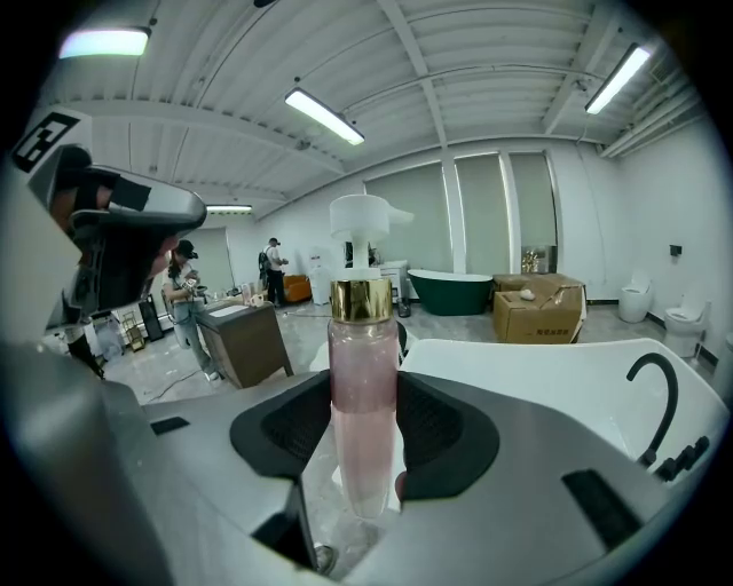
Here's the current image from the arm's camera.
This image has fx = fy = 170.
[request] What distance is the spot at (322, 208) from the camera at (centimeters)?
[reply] 355.0 centimeters
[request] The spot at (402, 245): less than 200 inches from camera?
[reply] yes
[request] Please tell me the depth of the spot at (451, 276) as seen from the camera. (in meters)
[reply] 2.461 meters
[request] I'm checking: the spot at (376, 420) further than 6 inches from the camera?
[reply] no
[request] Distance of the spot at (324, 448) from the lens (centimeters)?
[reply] 72.4 centimeters
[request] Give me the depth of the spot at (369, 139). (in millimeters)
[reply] 2154 millimeters
